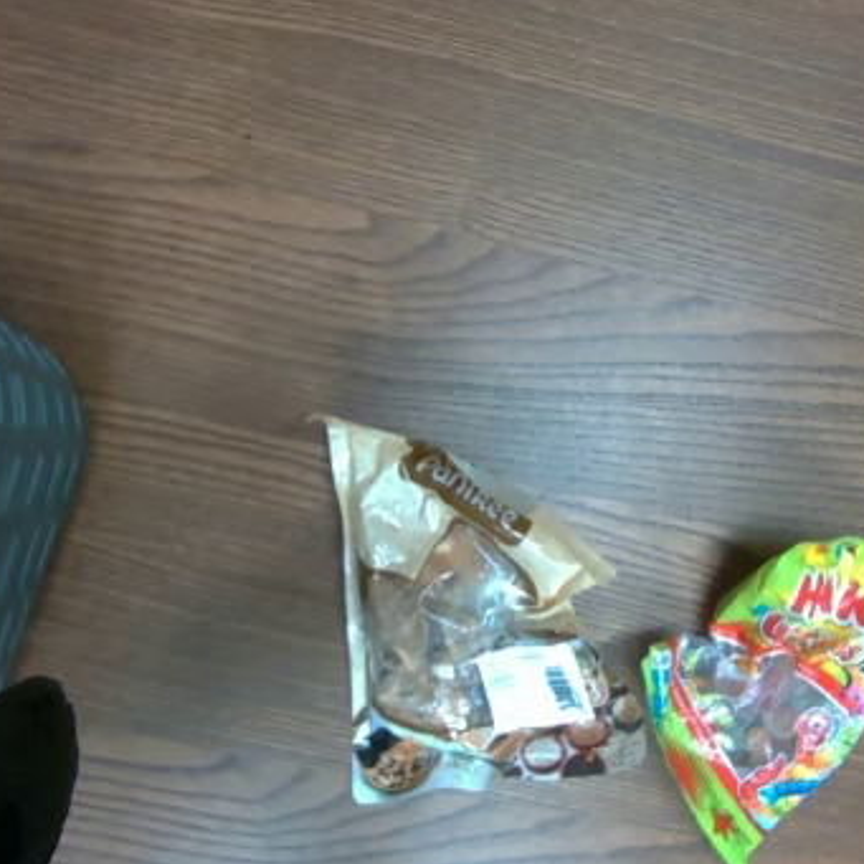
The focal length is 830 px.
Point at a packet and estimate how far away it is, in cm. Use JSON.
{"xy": [766, 690], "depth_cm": 40.1}
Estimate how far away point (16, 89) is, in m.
0.410
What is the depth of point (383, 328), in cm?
42.6
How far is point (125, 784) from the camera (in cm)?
41.2
